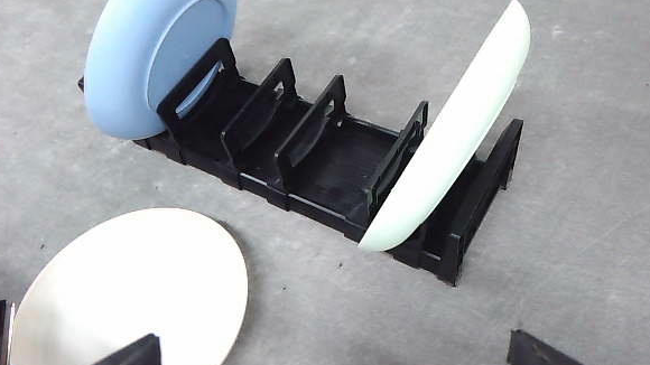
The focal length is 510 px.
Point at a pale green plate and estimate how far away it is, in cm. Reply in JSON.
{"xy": [451, 130], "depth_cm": 28.8}
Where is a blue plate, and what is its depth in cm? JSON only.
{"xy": [158, 46], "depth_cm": 41.1}
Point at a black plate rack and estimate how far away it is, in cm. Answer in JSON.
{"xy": [326, 164], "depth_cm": 49.6}
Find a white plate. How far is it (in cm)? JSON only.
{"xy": [136, 286], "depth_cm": 46.5}
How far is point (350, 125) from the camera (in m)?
0.508
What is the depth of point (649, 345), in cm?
37.0
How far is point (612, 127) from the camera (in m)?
0.470
